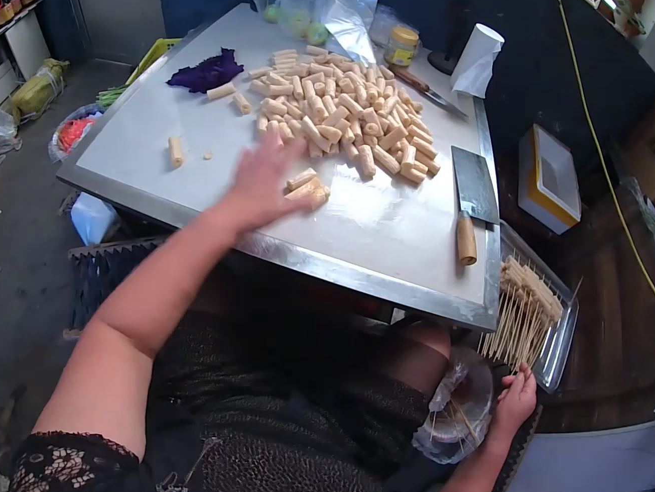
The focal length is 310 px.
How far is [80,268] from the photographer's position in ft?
1.89

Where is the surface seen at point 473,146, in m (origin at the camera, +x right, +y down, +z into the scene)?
(0.344, -0.220, 0.635)

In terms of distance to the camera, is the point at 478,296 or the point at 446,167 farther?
the point at 446,167

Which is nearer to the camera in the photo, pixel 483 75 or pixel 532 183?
pixel 483 75

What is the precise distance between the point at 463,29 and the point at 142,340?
1050mm

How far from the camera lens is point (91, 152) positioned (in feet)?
1.49

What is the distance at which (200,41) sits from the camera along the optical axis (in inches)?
25.53

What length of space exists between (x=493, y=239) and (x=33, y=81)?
6.708ft

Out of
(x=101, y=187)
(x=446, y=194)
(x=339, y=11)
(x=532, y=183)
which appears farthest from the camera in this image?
(x=532, y=183)

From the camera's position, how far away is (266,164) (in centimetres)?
41.1

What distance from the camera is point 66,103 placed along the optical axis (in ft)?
3.63

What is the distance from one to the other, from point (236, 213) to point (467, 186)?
1.488ft

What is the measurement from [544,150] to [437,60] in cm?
60.6

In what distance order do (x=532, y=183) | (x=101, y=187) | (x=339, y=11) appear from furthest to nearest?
(x=532, y=183) → (x=339, y=11) → (x=101, y=187)

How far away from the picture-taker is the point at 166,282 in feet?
0.98

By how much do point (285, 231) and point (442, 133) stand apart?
43.3 cm

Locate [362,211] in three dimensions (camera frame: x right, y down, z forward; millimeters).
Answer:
(58, -55, 502)

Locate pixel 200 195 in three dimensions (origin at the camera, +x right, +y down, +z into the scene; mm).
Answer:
(-203, -80, 462)

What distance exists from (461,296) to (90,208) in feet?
2.95

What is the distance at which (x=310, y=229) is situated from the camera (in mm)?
472

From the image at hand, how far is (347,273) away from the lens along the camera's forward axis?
45.4 cm

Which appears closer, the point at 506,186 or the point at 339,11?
the point at 339,11

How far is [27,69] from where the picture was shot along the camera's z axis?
0.90 meters
